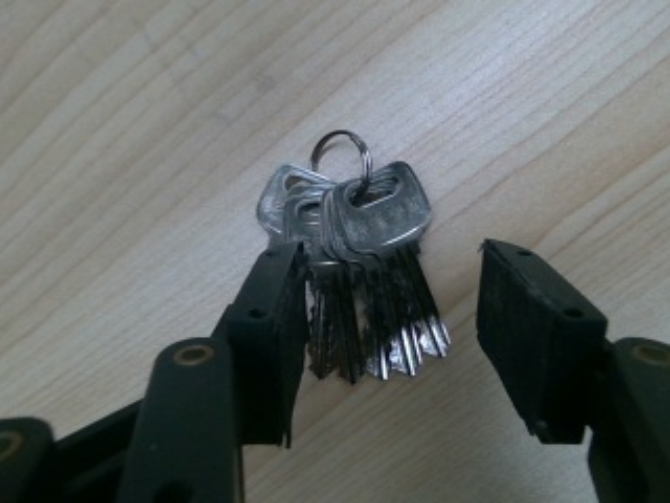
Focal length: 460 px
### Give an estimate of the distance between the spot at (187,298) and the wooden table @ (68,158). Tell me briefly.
About 0.056 m apart.

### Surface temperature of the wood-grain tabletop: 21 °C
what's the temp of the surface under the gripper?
The tabletop is at 21 °C.

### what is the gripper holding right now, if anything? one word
nothing

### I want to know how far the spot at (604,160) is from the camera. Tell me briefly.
That's 0.117 m.

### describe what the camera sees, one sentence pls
A bunch of silver keys on a ring lies on a light wood-grain surface, with the two black jaws of an open gripper on either side.

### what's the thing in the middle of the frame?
bunch of metal keys

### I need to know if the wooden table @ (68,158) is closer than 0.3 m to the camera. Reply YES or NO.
YES.

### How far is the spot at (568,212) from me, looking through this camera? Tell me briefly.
Roughly 0.118 m from the viewpoint.

